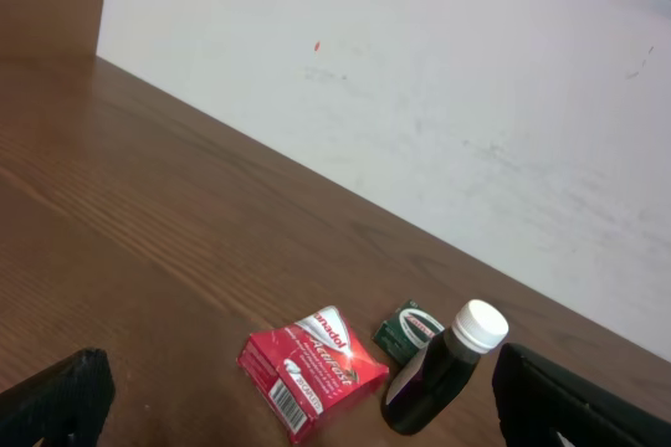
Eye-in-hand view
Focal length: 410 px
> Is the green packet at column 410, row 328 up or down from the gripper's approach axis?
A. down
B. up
A.
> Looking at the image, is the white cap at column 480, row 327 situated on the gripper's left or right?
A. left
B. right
B.
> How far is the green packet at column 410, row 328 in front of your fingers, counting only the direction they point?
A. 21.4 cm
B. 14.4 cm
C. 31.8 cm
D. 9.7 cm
A.
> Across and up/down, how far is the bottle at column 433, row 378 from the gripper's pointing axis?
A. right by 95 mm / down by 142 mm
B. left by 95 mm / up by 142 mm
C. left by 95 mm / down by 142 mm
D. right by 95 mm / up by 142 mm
A.
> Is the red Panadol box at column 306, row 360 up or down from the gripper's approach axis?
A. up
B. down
B.
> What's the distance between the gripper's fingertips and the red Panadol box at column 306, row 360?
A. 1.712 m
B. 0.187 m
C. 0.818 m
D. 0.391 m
B.
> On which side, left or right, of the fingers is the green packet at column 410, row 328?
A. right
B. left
A.
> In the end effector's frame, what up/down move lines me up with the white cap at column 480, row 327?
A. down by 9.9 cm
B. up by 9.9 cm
A.
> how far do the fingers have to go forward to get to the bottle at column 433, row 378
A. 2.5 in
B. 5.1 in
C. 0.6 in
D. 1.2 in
B.
